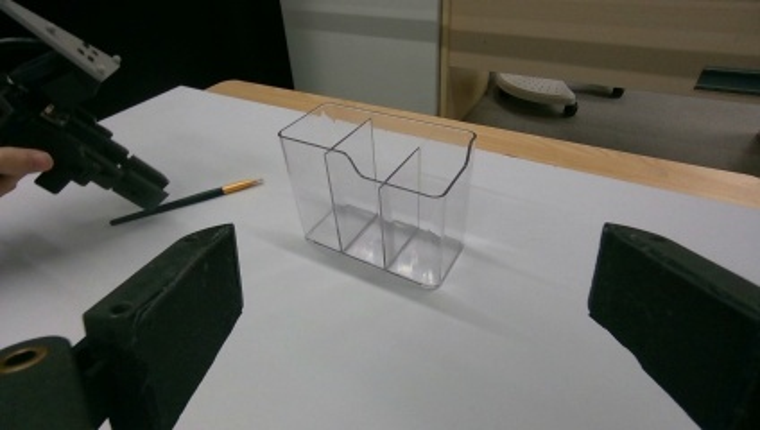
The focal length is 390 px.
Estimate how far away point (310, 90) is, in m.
1.810
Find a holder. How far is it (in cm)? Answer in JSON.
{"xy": [386, 189], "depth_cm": 24.6}
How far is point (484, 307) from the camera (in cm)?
26.9
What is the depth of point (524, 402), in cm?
21.8
